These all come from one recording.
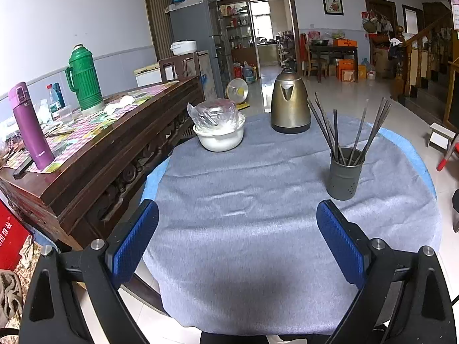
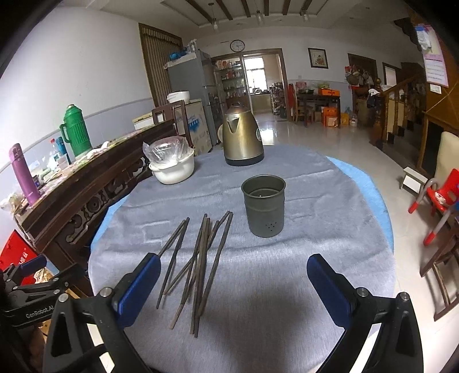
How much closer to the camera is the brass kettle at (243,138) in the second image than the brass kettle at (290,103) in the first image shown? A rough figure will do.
0.09 metres
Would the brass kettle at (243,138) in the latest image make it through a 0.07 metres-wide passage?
no
